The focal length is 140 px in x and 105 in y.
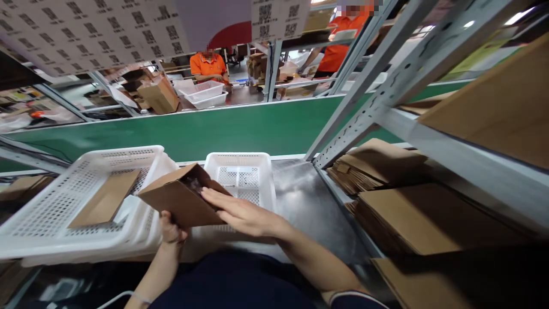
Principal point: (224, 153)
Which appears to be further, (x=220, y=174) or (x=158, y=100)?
(x=158, y=100)

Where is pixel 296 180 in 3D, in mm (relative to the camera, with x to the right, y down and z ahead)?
(387, 193, 727)

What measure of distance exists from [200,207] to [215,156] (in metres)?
0.490

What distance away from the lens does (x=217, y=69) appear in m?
1.570

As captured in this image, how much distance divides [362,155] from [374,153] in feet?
0.127

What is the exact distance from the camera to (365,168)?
1.633 feet

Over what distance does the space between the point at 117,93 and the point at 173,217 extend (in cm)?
166.7

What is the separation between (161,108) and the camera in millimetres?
1395

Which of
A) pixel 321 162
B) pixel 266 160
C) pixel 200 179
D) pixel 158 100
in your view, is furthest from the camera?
pixel 158 100

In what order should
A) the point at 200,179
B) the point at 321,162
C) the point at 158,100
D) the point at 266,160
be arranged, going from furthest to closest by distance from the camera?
the point at 158,100
the point at 321,162
the point at 266,160
the point at 200,179

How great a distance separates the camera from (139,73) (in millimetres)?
1892

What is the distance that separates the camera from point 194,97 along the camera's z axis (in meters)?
1.323

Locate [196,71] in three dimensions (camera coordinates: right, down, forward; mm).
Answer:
(-334, -1267, 1576)

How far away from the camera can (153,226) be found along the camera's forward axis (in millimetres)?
365

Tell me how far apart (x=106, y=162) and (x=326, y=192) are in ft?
3.363

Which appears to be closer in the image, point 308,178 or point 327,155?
point 327,155

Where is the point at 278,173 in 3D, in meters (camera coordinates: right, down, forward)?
(0.305, 0.152, 0.774)

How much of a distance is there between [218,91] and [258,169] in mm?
1132

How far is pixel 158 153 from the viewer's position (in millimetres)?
511

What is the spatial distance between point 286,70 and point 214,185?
2413mm

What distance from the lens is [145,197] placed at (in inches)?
11.35

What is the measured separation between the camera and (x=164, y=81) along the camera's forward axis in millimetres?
1346

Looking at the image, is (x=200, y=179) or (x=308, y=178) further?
(x=308, y=178)
